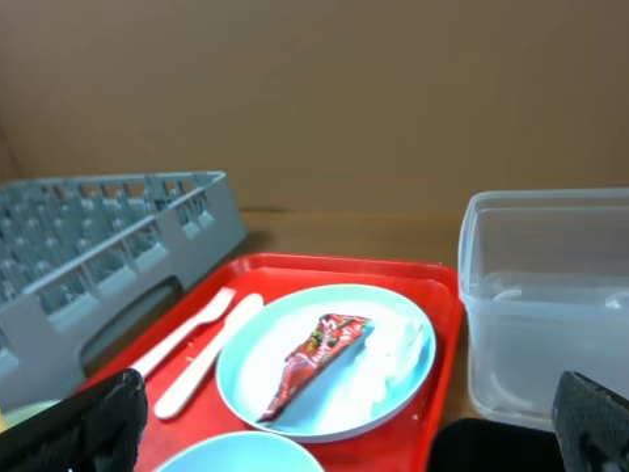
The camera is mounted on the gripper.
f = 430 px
The picture puts the point at (287, 83) at a depth of sixty-two centimetres.
From the lens, the point at (66, 386) is about forty centimetres away.
Measured from the camera, the point at (295, 151) is sixty-seven centimetres away.
The z-distance from the camera to the point at (228, 378) is thirty-six centimetres.
The distance between the lens and the point at (399, 215) is sixty-three centimetres.
